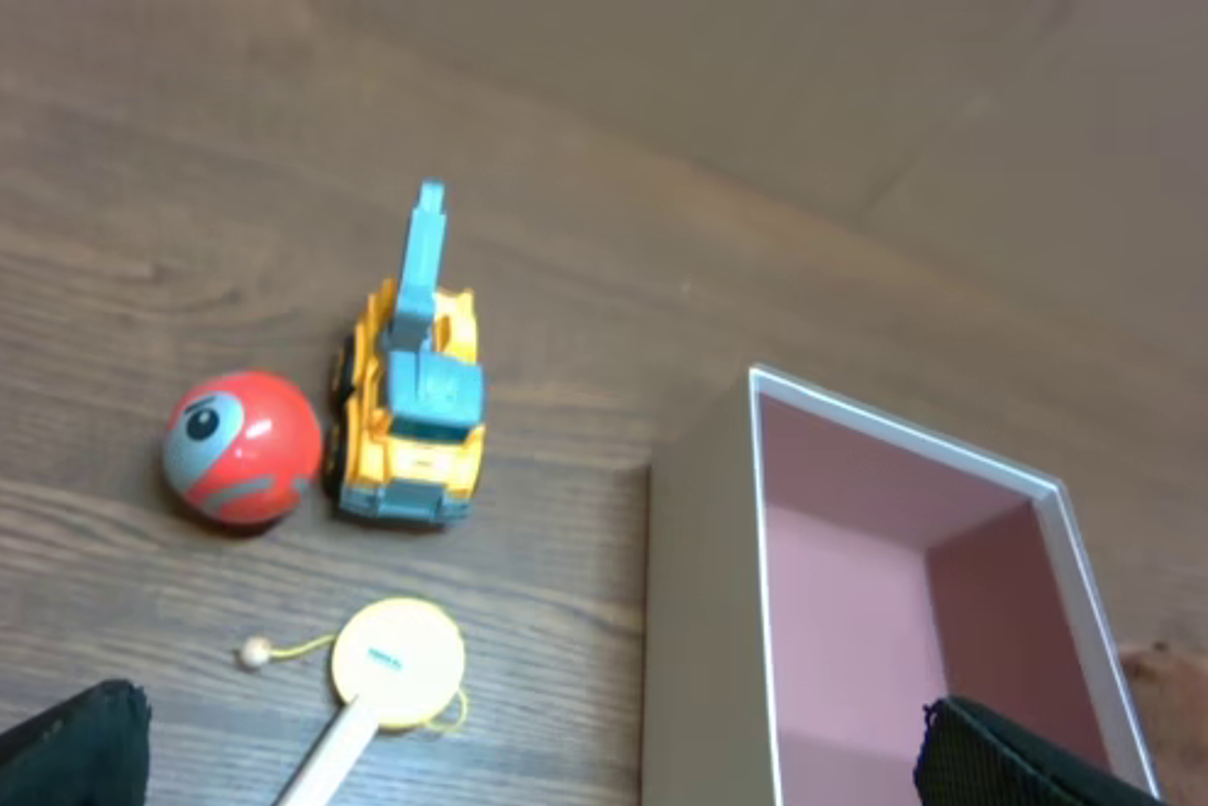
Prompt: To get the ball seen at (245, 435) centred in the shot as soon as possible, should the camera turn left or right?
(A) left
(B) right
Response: (A) left

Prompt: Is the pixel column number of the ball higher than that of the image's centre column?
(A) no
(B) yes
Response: (A) no

